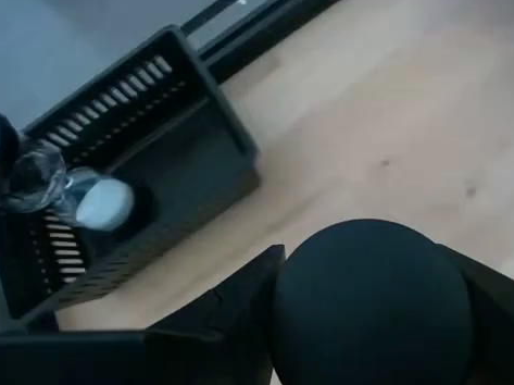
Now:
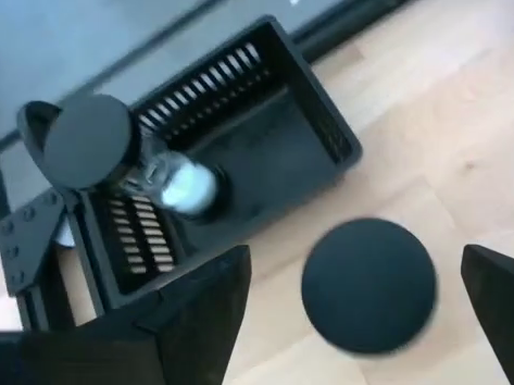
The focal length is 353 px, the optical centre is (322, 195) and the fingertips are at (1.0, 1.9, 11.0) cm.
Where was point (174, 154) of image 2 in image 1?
[81, 170]
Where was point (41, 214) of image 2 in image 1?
out of view
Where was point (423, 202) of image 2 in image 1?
[340, 201]
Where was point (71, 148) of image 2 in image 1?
out of view
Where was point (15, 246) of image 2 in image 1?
out of view
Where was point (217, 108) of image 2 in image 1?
[134, 121]
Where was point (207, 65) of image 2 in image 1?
[112, 79]
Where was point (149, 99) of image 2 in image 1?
[51, 115]
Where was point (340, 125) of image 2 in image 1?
[238, 130]
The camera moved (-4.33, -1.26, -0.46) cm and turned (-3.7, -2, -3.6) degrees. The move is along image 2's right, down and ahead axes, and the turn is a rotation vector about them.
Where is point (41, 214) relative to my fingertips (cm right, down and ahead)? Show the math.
In image 1: out of view, so can't triangulate
Depth by eye: about 25.1 cm
Right of the camera: about -20.2 cm
Down from the camera: about 1.4 cm
From the fingertips = (right, down, depth) - fingertips = (-20.2, 1.4, 25.1) - (1.0, 1.9, 11.0) = (-21.2, -0.5, 14.1) cm
Between the fingers? no
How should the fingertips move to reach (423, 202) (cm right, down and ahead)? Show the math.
In image 1: (340, 201)
Lens distortion: small
Without the rotation = (340, 201) rotated by (3.7, 2, 3.6) degrees = (353, 180)
Shift in x = 353 - 423 = -70 px
Pixels from centre = 353 - 322 = 31 px
Depth = (focal length * move right - pixels from centre * move ahead) / shift = (353 * (-4.33) - 31 * (-0.46)) / (-70) = (-1528.49 - (-14.26)) / (-70) = -1514.23 / (-70) = 21.6 cm
Right of the camera = (x - centre x) * depth / focal length = (423 - 322) * 21.6 / 353 = 6.2 cm
Down from the camera = (y - centre y) * depth / focal length = (202 - 195) * 21.6 / 353 = 0.4 cm
From the fingertips = (right, down, depth) - fingertips = (6.2, 0.4, 21.6) - (1.0, 1.9, 11.0) = (5.2, -1.5, 10.6) cm
Between the fingers? no
